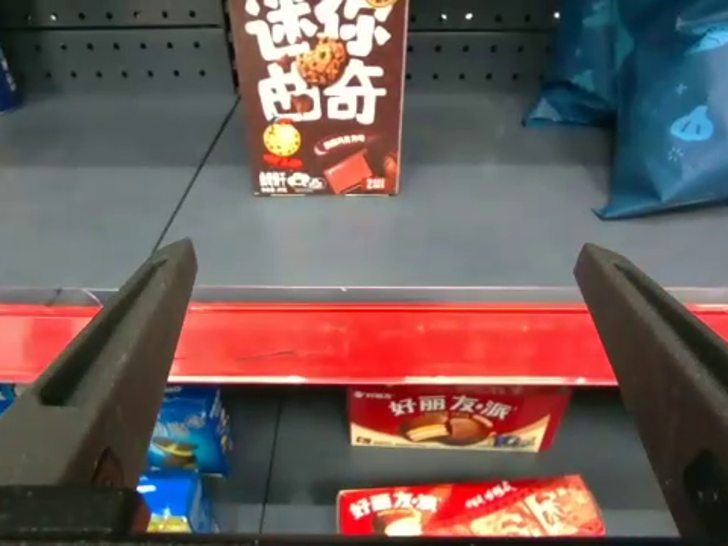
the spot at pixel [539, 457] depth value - 0.644 metres
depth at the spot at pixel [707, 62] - 0.267 metres
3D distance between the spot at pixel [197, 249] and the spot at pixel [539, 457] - 0.547 metres
